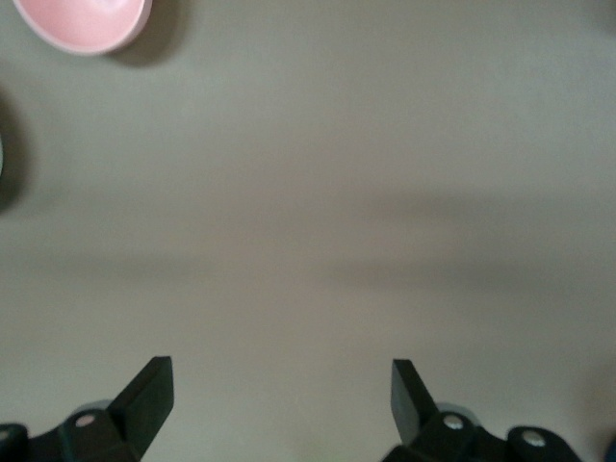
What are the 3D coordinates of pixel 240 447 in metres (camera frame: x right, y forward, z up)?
(-0.109, 0.572, -0.332)

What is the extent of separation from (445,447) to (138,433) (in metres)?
0.094

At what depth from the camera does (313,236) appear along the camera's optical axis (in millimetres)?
469

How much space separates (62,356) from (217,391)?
0.231 m

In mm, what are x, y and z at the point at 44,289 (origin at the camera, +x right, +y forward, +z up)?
(-366, 507, -78)

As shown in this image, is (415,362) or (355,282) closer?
(355,282)

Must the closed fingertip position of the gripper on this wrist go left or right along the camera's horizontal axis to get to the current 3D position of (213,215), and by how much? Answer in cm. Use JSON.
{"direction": "left", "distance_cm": 11.1}

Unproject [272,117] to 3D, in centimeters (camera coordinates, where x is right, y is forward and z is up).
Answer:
(-4.3, 43.0, 13.2)

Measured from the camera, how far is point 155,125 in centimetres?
44.0

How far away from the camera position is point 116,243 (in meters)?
0.484

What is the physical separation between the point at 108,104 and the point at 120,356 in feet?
1.136

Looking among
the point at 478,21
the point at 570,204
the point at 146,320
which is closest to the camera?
the point at 478,21

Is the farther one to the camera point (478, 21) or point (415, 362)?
point (415, 362)

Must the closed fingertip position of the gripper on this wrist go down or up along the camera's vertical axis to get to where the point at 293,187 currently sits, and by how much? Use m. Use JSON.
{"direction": "up", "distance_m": 0.114}

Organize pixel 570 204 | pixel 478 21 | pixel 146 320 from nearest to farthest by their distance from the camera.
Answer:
pixel 478 21
pixel 570 204
pixel 146 320

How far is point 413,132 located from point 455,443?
1.256ft

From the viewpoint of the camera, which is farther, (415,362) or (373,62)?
(415,362)

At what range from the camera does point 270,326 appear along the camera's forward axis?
0.510 m

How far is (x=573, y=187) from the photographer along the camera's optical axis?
44.2 centimetres

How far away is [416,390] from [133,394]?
93 millimetres

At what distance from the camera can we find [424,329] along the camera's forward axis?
502 mm

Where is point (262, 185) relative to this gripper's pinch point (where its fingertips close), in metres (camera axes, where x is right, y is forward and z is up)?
(-0.048, 0.289, 0.117)

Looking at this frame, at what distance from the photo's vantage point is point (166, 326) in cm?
51.6

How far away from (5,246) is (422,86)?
0.567 metres

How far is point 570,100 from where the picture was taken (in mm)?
415

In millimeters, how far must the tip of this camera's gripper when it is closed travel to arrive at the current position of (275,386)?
410

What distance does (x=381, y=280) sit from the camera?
0.483 m
